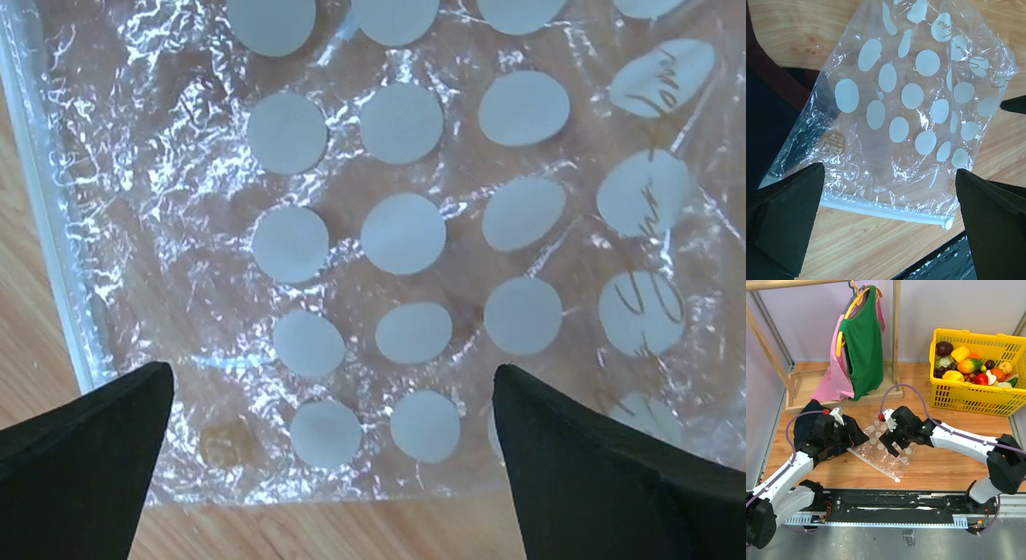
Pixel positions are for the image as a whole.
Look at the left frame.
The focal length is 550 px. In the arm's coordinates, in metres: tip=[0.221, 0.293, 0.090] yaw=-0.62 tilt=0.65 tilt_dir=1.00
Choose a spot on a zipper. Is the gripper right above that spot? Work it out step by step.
Zipper: at (47, 197)
Going straight down, the gripper lands at: (345, 314)
Offset right in the picture ≈ -0.118 m
Offset up in the picture ≈ 0.047 m
Picture right, in the arm's axes = (cos(yaw), sin(yaw)) = (cos(-0.62), sin(-0.62)) = (0.814, -0.581)
Picture up, in the arm's axes = (-sin(yaw), cos(yaw)) = (0.581, 0.814)
Move = offset right × picture right + offset up × picture up = -0.118 × (0.814, -0.581) + 0.047 × (0.581, 0.814) = (-0.069, 0.107) m
Goal = tip + move = (0.221, 0.293) + (-0.069, 0.107) = (0.152, 0.400) m
Length of the move = √((-0.069)² + 0.107²) = 0.127 m
Lined up (within 0.02 m)? 0.127 ≥ 0.02, so no
